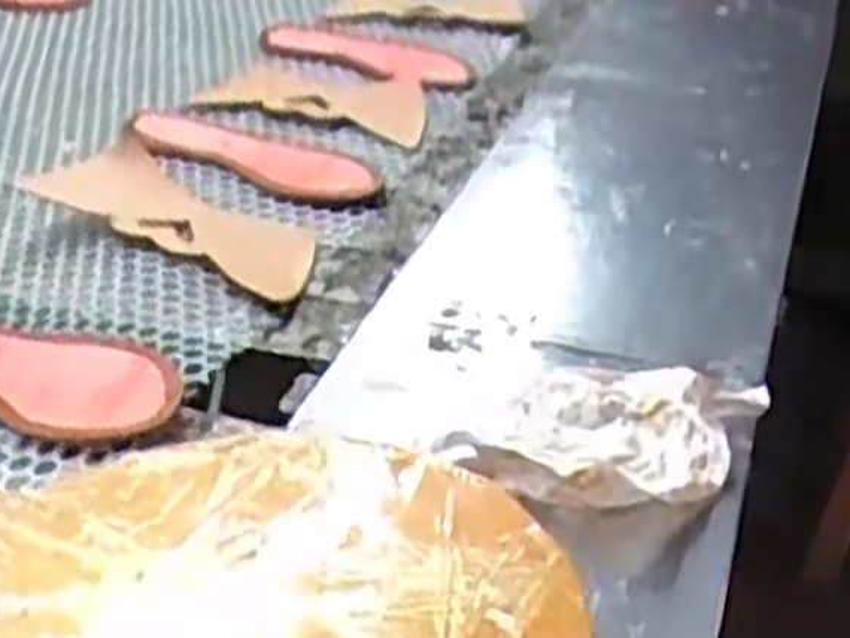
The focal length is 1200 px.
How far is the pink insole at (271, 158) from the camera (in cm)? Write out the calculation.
Opposite edges: (133, 133), (382, 191)
Physical size ≈ 20.5 cm
Size in the image = √((382 - 133)² + (191 - 133)²) = 256 px
Distance = focal length × physical size / size in the image = 1200 × 20.5 / 256 = 96.1 cm
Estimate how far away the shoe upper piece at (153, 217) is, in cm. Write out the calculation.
Opposite edges: (24, 177), (294, 299)
Physical size ≈ 21.0 cm
Size in the image = √((294 - 24)² + (299 - 177)²) = 296 px
Distance = focal length × physical size / size in the image = 1200 × 21.0 / 296 = 85.1 cm
